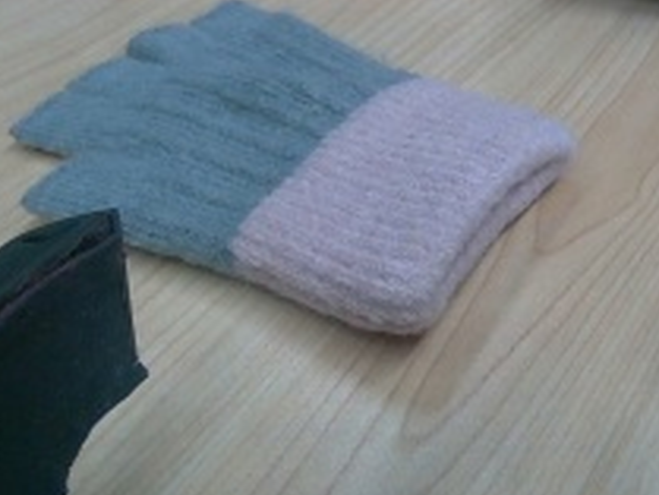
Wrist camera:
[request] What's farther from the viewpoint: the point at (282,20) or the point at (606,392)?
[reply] The point at (282,20).
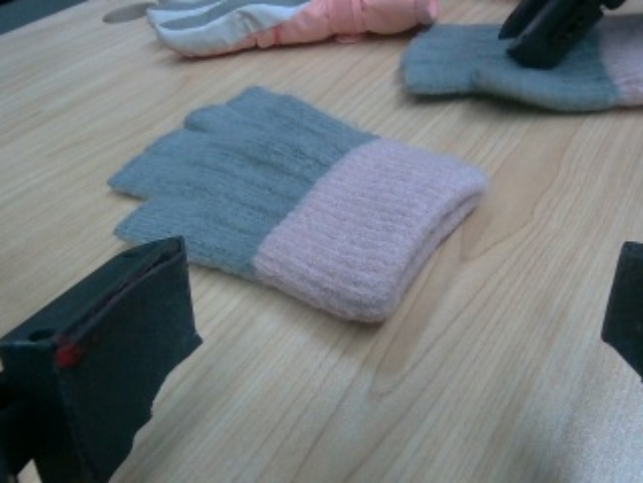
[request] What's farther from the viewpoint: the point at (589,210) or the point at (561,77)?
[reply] The point at (561,77).
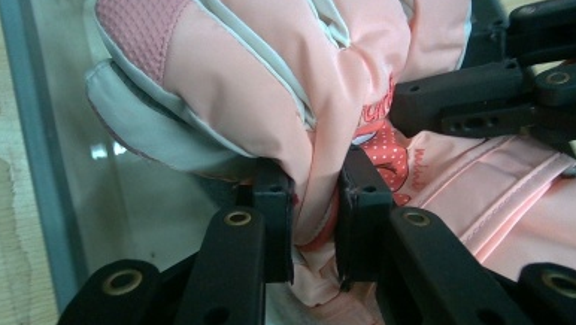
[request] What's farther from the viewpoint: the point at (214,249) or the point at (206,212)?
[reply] The point at (206,212).
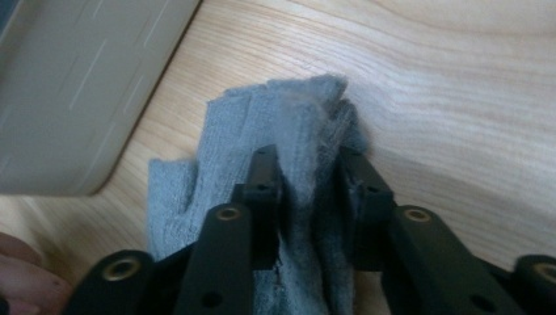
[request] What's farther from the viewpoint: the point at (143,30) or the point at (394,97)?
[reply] The point at (143,30).
